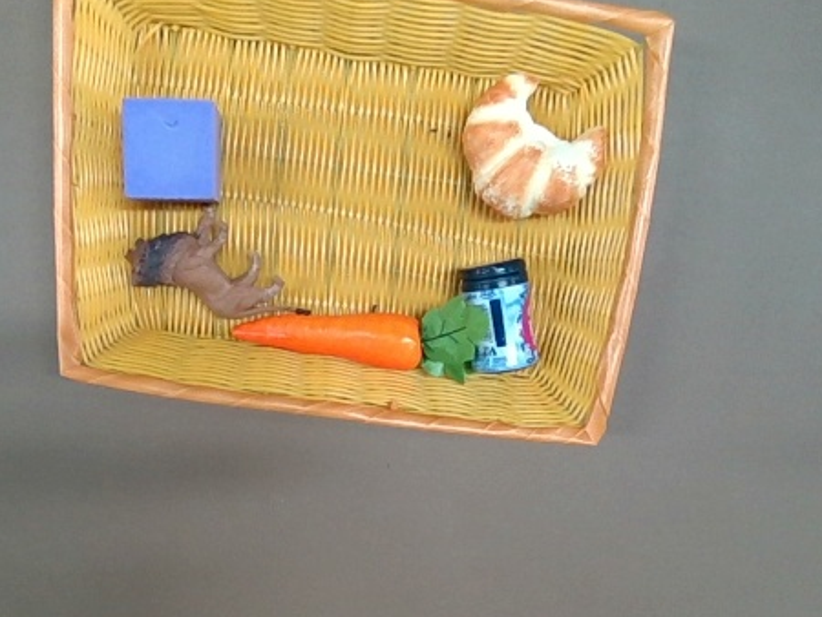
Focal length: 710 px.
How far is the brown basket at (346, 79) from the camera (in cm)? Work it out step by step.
Real size ≈ 39.6 cm
Edge pixels: (55, 161), (647, 227)
Size in the image = √((647 - 55)² + (227 - 161)²) = 596 px
Distance from the camera = focal length · real size / size in the image = 710 · 39.6 / 596 = 47.2 cm
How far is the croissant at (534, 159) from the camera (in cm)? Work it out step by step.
Real size ≈ 9.6 cm
Edge pixels: (469, 113), (583, 193)
Size in the image = √((583 - 469)² + (193 - 113)²) = 139 px
Distance from the camera = focal length · real size / size in the image = 710 · 9.6 / 139 = 49.0 cm
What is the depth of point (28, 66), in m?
0.51
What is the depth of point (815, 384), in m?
0.56
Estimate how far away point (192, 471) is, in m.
0.58
